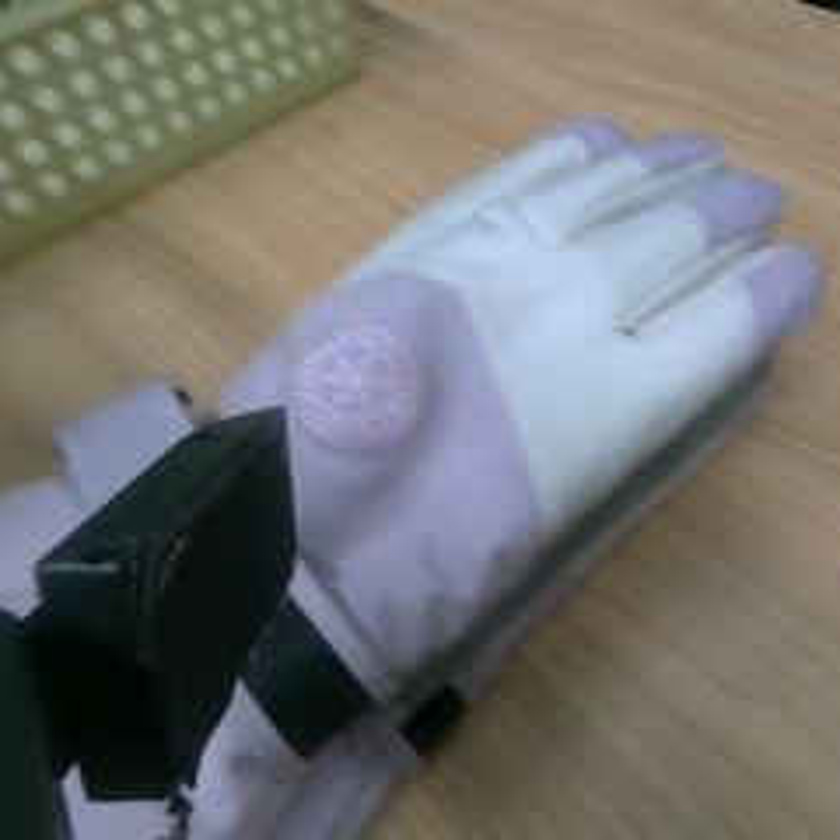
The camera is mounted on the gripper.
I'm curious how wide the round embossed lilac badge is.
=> 2.8 cm.
